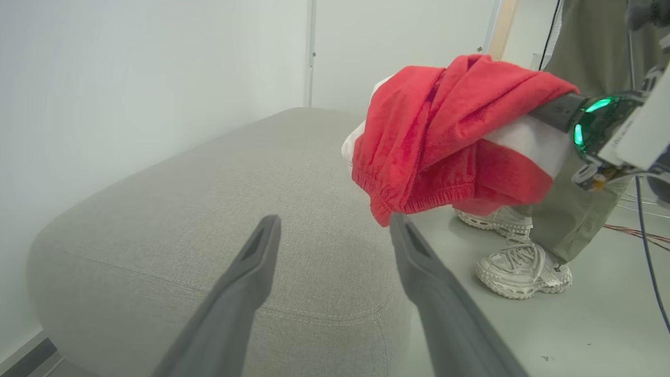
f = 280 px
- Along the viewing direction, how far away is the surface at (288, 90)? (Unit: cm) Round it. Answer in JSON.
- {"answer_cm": 137}
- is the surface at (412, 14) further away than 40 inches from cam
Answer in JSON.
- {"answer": true}
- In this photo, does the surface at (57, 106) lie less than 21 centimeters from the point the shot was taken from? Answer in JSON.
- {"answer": false}
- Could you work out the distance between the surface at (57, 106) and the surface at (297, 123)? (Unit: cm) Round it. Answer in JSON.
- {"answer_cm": 54}
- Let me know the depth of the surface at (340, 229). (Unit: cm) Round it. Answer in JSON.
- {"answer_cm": 38}
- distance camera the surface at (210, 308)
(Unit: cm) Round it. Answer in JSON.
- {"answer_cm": 6}
